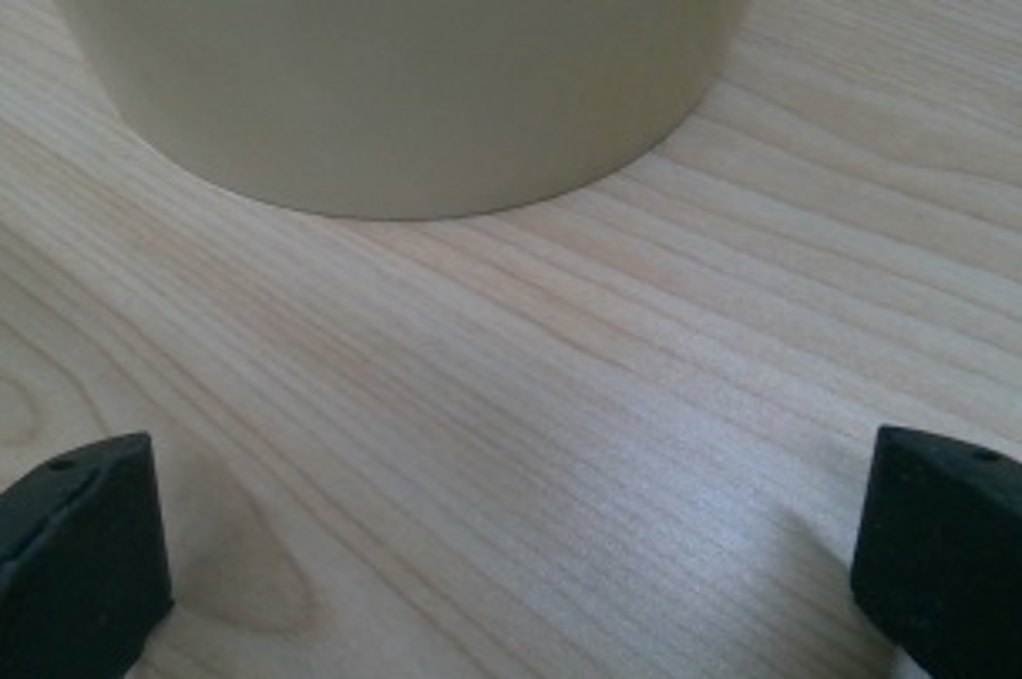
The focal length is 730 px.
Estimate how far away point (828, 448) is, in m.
0.11
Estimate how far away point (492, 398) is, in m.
0.11
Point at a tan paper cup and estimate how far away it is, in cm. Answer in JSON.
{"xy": [351, 109], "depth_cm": 10.4}
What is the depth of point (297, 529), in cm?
10.0
